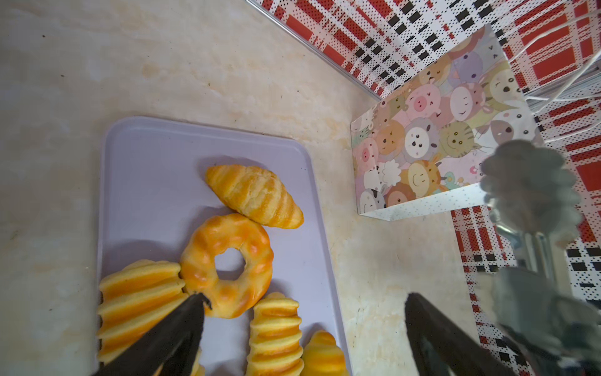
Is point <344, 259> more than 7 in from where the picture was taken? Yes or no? Yes.
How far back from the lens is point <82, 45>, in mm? ~230 mm.
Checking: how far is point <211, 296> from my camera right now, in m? ~0.213 m.
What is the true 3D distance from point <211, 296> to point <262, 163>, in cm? ~17.6 cm.
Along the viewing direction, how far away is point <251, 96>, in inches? ~13.7 in.
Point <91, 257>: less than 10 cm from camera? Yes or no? No.
